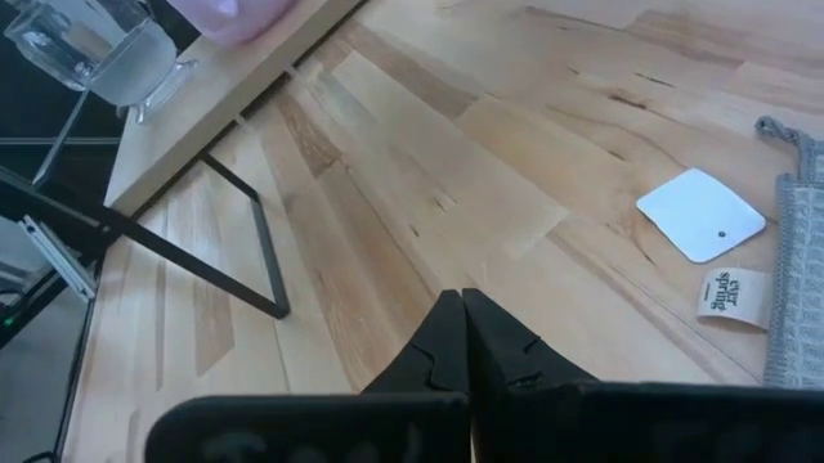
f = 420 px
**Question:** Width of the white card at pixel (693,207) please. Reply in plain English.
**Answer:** In reality, the white card at pixel (693,207) is 4.7 centimeters wide.

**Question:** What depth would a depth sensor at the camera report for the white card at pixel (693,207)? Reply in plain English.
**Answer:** The image puts the white card at pixel (693,207) at a depth of 21.0 centimeters.

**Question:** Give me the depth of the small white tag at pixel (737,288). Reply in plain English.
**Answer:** The small white tag at pixel (737,288) has a depth from the camera of 17.7 centimeters.

